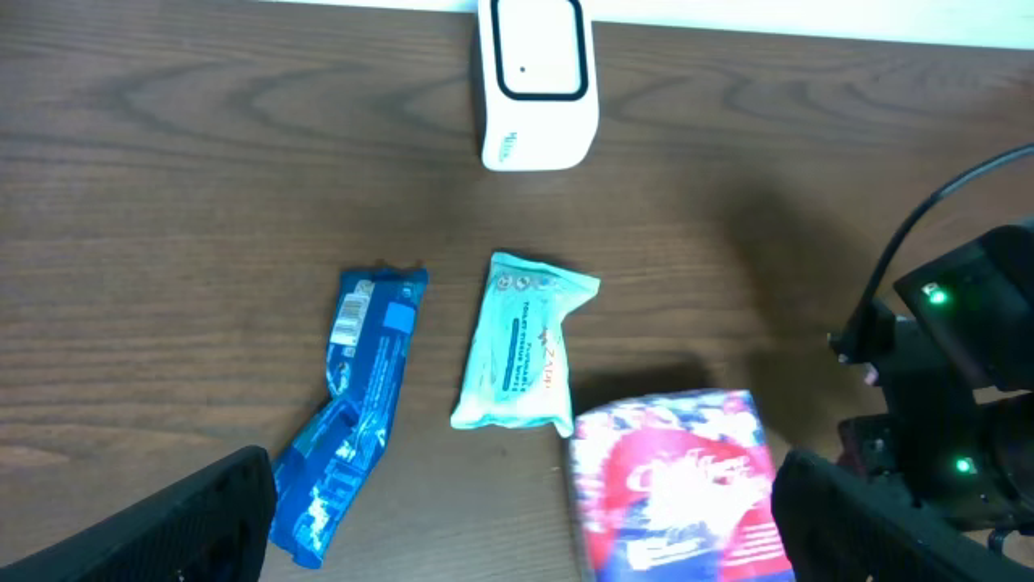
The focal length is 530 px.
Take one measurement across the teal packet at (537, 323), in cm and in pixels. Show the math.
True span ≈ 12.1 cm
Opposite edges: (511, 427), (552, 267)
Span in the image = √((552 - 511)² + (427 - 267)²) = 165 px
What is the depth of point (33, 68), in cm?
37.2
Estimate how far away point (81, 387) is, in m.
0.317
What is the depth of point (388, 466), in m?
0.343
